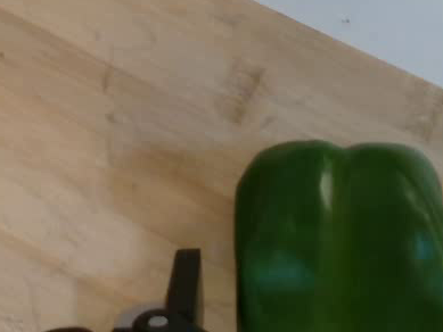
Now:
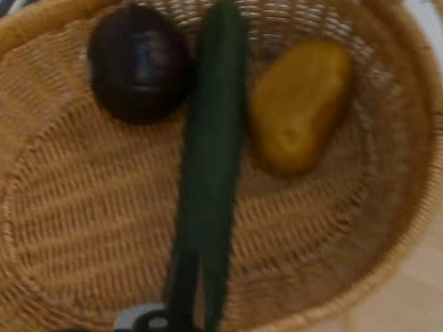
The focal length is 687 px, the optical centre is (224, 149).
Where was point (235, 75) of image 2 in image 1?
out of view
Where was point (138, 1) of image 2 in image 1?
out of view
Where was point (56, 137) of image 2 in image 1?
out of view
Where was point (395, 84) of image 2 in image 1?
out of view
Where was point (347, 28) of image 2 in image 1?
out of view
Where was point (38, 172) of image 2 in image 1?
out of view
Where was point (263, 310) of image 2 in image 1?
out of view
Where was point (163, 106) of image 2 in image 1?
out of view
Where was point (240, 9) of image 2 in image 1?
out of view
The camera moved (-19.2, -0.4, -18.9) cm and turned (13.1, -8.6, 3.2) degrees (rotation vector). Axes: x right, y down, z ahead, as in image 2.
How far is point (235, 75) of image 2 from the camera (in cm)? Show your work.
Match in image 1: out of view, so can't triangulate
Estimated depth ≈ 46.3 cm
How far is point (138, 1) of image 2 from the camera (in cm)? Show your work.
Match in image 1: out of view, so can't triangulate
Estimated depth ≈ 50.0 cm
